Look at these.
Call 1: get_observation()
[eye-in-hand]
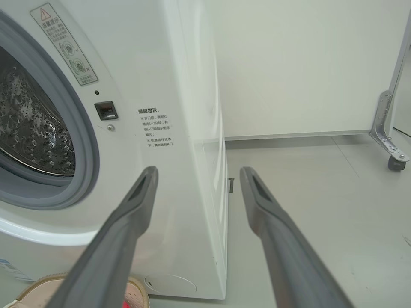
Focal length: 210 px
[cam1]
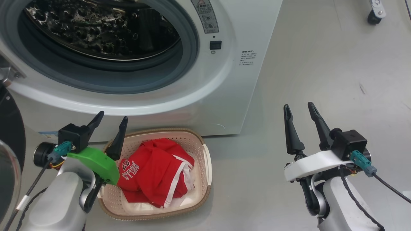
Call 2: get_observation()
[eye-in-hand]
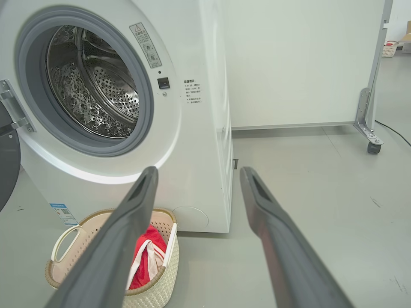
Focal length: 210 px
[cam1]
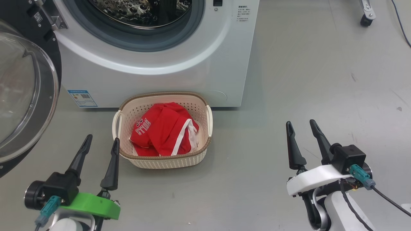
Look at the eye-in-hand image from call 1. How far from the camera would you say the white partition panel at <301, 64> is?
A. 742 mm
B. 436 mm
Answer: A
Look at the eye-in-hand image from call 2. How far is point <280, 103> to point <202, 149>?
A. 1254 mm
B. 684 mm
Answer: B
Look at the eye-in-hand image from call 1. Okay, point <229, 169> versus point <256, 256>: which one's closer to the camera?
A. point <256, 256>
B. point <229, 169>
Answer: A
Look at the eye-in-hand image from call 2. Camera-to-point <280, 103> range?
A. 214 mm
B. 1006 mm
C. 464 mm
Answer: B
